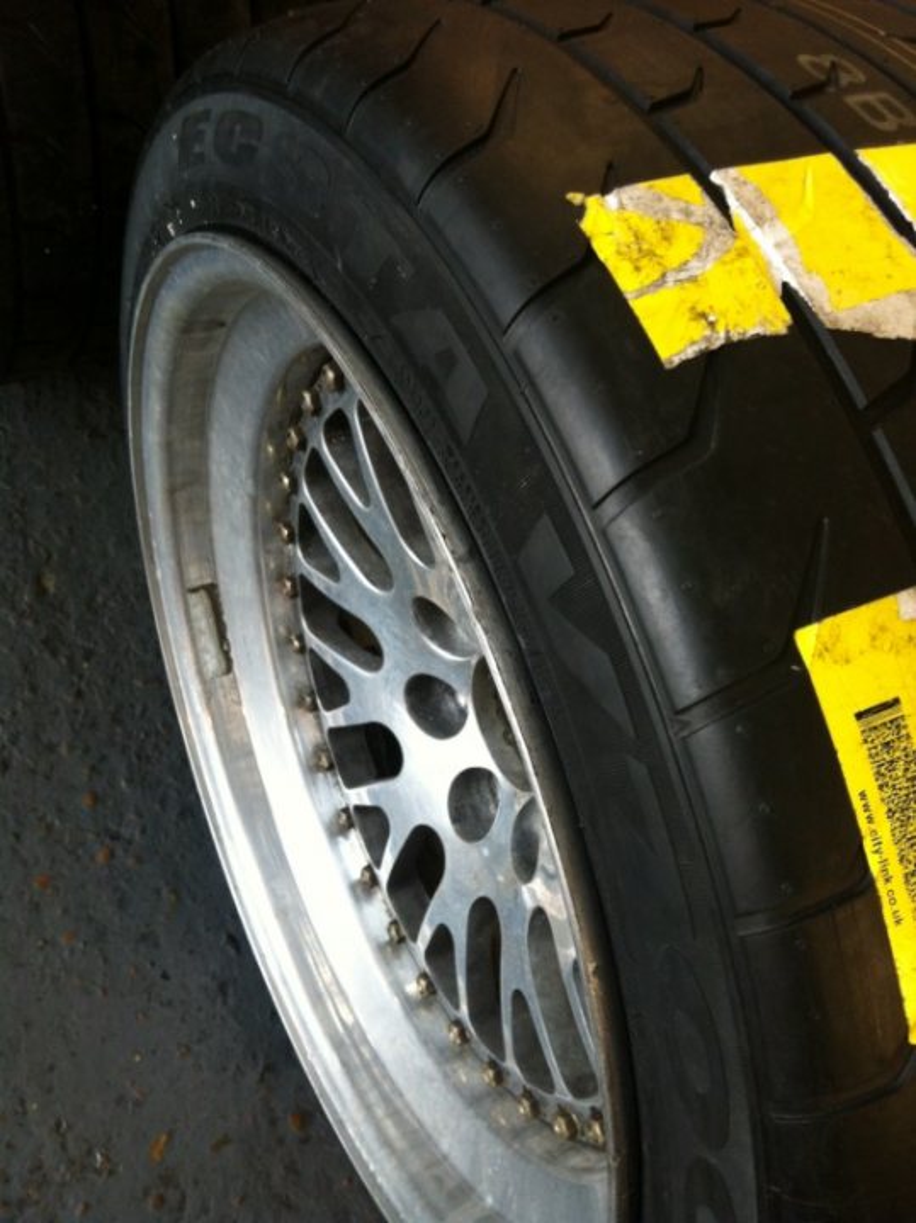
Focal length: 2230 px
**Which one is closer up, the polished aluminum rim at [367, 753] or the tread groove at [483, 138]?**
the tread groove

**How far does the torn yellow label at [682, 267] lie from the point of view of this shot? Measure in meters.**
0.706 meters

